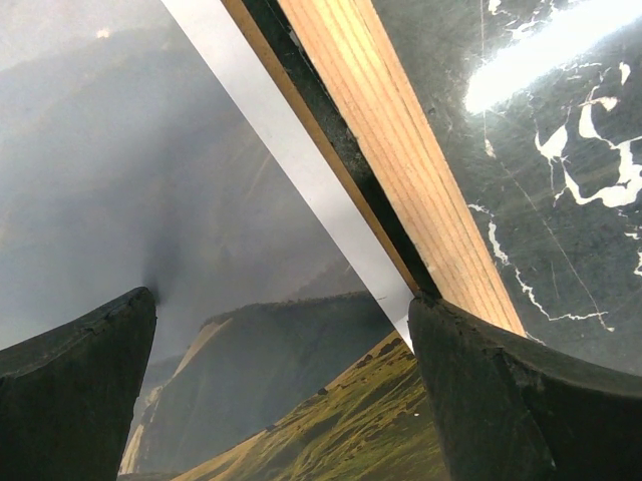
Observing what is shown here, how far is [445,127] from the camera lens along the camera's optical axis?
0.129 meters

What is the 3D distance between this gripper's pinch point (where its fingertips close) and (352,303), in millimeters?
25

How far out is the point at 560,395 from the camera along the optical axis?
71 mm

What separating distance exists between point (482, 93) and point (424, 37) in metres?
0.023

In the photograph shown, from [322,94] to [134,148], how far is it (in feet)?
0.181

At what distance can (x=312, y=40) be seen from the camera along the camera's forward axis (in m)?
0.112

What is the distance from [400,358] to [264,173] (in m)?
0.088

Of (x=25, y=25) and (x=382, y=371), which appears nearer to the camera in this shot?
(x=25, y=25)

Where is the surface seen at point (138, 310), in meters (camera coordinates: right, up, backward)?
(-0.056, -0.022, -0.130)

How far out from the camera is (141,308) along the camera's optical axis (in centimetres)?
13.3

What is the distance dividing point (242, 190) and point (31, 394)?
0.075 m

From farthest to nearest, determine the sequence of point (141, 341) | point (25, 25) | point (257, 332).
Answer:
1. point (257, 332)
2. point (141, 341)
3. point (25, 25)

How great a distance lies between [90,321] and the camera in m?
0.105

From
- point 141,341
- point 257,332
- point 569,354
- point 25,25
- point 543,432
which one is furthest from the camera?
point 569,354

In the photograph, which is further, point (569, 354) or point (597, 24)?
point (569, 354)

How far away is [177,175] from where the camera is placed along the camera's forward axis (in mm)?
125

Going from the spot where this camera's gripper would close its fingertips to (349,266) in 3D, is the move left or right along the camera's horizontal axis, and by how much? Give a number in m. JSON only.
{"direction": "right", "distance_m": 0.023}

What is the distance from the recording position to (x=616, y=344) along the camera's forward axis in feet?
0.575

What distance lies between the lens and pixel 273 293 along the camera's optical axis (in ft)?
0.482

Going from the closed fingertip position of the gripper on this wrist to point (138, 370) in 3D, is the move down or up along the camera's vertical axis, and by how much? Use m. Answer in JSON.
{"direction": "down", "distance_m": 0.021}

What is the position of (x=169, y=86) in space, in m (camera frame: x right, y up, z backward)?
(-0.041, 0.041, -0.113)

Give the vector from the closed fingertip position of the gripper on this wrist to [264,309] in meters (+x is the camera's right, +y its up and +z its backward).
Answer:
(-0.006, -0.005, -0.002)

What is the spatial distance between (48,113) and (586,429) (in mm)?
138

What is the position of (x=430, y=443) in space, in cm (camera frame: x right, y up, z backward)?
(4.7, -8.8, -19.0)

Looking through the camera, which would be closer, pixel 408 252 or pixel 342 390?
pixel 408 252

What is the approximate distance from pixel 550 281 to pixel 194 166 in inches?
5.02

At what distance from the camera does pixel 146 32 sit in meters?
0.107
